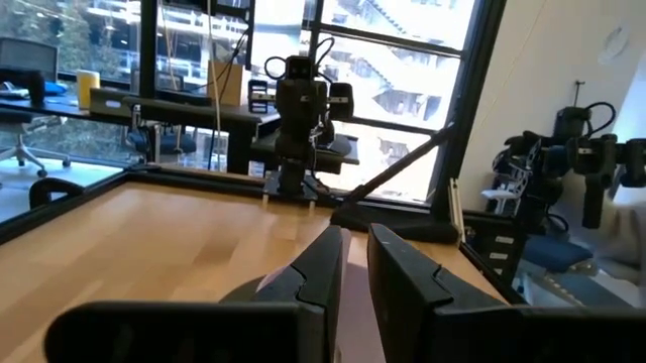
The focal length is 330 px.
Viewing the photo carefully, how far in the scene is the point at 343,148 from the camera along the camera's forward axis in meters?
1.124

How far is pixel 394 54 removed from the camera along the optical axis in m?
3.383

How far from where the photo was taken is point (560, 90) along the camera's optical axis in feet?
10.129

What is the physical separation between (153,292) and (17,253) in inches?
7.57

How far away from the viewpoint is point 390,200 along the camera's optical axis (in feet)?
2.810

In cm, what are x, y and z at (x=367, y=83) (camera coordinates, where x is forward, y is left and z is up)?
(343.2, -43.8, 107.0)

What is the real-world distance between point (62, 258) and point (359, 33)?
133.39 inches

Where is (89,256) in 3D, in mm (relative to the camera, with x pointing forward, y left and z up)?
(432, 316, -96)

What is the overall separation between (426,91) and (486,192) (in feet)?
5.356

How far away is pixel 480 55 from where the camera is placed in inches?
27.21

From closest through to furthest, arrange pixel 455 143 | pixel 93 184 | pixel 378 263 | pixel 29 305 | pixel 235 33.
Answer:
pixel 378 263 → pixel 29 305 → pixel 93 184 → pixel 455 143 → pixel 235 33

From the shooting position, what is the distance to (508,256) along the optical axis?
82.5 cm

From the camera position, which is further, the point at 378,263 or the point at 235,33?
the point at 235,33

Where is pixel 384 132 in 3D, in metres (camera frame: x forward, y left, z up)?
(3.540, -0.626, 0.567)

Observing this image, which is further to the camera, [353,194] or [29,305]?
[353,194]

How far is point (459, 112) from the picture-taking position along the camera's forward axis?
72.6cm

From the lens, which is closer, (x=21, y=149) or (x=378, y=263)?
(x=378, y=263)

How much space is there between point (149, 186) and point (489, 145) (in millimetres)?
3274

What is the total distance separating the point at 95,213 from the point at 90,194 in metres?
0.067

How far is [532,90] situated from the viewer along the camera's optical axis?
3.103 metres

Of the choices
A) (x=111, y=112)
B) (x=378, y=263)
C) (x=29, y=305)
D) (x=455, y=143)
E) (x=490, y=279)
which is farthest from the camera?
(x=111, y=112)

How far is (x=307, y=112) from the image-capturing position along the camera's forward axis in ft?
1.974

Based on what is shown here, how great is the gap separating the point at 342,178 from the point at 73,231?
71.9 cm
